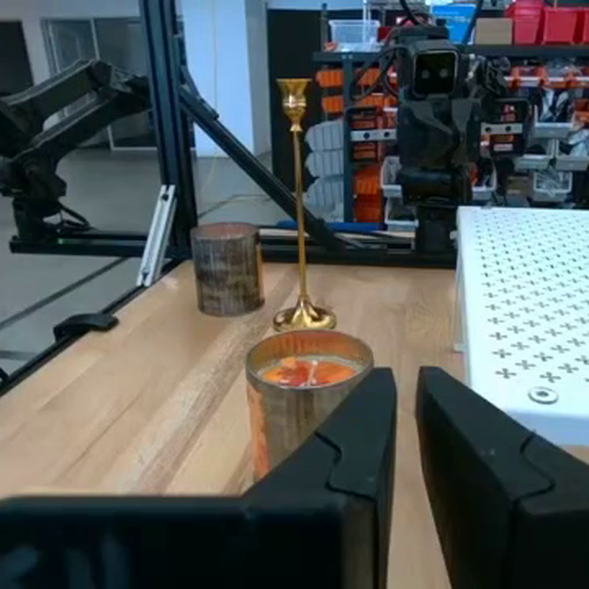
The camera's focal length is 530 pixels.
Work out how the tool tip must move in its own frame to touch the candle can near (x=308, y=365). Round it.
4 centimeters to the left, 9 centimeters down, 18 centimeters forward
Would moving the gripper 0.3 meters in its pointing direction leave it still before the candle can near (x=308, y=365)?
No
